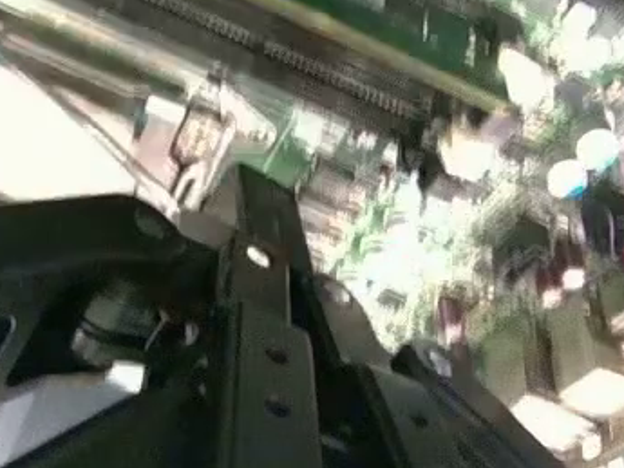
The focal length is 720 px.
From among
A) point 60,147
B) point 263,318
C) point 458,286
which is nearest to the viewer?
point 263,318

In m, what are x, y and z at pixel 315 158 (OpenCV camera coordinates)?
(0.000, -0.019, 0.183)

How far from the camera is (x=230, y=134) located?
0.178m

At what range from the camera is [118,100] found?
0.169 metres

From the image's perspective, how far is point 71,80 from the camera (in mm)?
166

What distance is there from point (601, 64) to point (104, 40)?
0.359ft

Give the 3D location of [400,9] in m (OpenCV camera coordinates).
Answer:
(0.016, -0.041, 0.135)

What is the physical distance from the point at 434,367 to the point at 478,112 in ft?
0.191

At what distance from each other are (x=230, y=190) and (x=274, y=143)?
4.0cm

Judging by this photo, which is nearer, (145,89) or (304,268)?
(304,268)

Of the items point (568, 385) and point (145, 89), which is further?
point (568, 385)

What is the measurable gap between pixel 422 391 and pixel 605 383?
107 millimetres

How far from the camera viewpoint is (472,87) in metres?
0.130

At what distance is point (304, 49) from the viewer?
16.1 cm

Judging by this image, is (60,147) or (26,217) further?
(60,147)

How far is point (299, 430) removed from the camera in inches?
3.13

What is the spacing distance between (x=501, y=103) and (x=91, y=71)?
9.3 centimetres

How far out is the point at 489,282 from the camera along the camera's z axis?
210mm

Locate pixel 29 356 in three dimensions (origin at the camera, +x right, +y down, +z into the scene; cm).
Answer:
(-4.0, 1.7, 9.6)

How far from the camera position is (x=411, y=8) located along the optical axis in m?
0.138

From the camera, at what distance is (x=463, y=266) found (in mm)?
206

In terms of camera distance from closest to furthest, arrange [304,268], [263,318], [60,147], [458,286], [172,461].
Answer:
[172,461] → [263,318] → [304,268] → [60,147] → [458,286]
